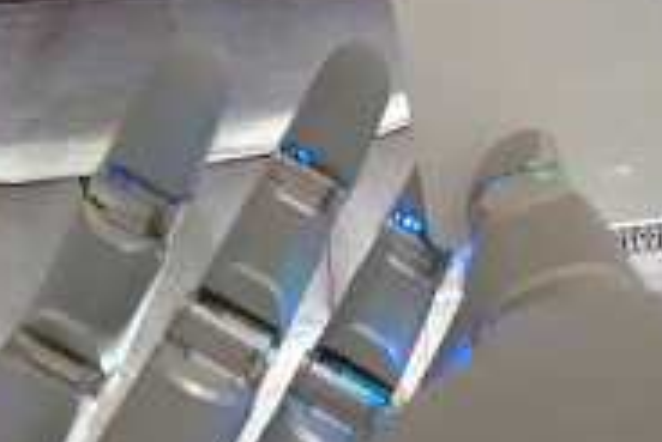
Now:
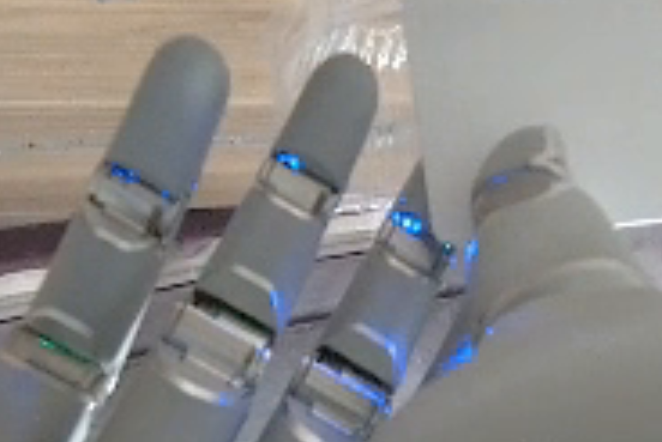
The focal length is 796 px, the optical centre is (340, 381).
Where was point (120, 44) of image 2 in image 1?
out of view
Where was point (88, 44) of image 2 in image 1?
out of view
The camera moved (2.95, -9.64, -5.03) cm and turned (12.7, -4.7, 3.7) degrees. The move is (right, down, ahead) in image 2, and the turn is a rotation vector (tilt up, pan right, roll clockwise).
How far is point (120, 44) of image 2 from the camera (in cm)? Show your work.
Match in image 1: out of view, so can't triangulate
Depth: about 27.8 cm
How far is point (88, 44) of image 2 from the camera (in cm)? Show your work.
Match in image 1: out of view, so can't triangulate
Depth: about 27.6 cm
